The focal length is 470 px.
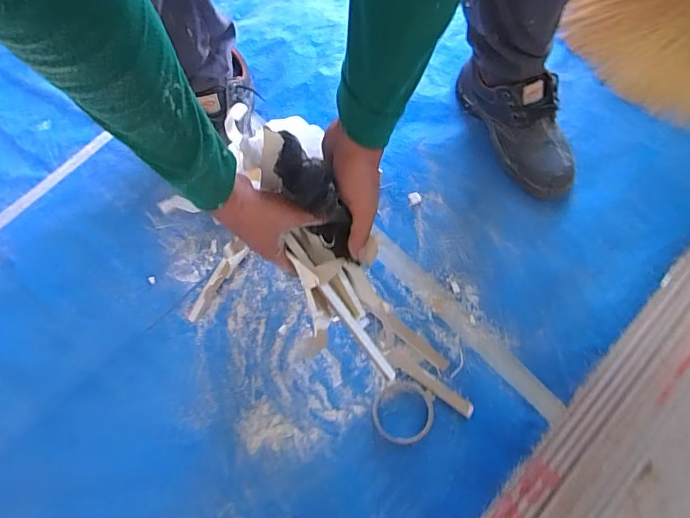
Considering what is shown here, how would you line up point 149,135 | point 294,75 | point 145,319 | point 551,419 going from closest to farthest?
point 149,135 < point 551,419 < point 145,319 < point 294,75

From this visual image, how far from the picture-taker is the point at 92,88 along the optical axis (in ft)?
1.087

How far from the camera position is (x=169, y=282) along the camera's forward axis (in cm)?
75.3

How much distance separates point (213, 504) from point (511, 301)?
526 millimetres

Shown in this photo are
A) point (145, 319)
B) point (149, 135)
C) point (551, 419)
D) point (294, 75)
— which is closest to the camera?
point (149, 135)

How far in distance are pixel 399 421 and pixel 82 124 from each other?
2.459 feet

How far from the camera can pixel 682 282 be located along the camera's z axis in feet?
2.264

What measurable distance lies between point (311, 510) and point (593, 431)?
38.1cm

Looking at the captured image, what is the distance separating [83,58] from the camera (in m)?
0.312

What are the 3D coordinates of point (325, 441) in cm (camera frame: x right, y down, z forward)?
(-2.8, 26.4, 67.5)

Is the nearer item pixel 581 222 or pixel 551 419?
pixel 551 419

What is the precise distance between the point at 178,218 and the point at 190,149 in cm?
40.9

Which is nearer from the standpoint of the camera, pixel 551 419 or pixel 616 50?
pixel 551 419

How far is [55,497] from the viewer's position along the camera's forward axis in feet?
2.177

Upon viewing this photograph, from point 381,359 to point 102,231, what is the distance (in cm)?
53.9

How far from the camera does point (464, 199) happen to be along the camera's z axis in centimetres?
78.1

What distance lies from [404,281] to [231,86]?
40.9cm

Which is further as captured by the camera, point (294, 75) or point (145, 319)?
point (294, 75)

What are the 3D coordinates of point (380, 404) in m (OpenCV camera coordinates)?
(0.053, 0.215, 0.690)

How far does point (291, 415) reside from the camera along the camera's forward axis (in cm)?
68.3

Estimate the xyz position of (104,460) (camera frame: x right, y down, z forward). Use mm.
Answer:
(-349, 292, 676)

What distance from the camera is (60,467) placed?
0.679 meters

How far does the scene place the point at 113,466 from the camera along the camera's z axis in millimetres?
672
